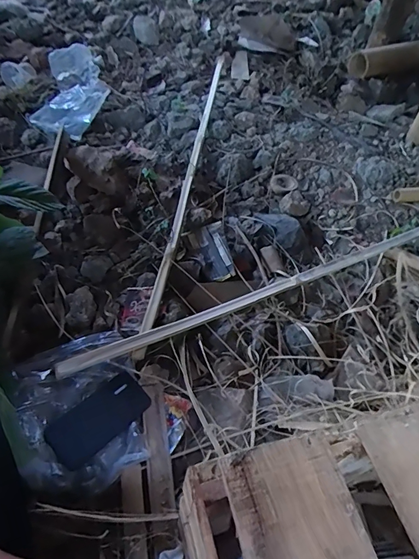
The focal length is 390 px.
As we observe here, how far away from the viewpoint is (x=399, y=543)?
493mm

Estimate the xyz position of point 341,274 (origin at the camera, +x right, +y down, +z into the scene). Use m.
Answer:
(0.298, -0.011, 0.883)

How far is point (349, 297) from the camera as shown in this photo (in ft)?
2.803

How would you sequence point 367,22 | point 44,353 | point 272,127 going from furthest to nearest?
1. point 367,22
2. point 272,127
3. point 44,353

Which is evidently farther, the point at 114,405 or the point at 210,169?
the point at 210,169

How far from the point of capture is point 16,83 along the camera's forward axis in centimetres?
117.0

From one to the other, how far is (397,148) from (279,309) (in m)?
0.672

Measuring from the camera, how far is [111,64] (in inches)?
49.32

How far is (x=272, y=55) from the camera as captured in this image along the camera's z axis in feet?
4.373

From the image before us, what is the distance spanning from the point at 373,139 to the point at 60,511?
1152 millimetres

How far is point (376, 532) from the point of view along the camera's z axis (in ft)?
1.667

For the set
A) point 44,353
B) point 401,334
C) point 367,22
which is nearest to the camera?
point 44,353

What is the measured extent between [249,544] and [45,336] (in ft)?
1.873

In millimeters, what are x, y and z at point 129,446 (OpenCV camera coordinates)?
(-122, 255, 597)

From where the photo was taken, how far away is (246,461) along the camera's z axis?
30.3 cm

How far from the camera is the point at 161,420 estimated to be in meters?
0.650

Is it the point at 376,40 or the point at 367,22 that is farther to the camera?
the point at 367,22

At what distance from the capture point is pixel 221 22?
1.454 metres

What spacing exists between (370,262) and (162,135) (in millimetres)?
624

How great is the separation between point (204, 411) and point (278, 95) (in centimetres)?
98.6

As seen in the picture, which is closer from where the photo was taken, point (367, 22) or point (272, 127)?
point (272, 127)

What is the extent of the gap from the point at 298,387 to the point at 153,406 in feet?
0.848

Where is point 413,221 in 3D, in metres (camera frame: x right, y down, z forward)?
(0.510, -0.144, 0.978)
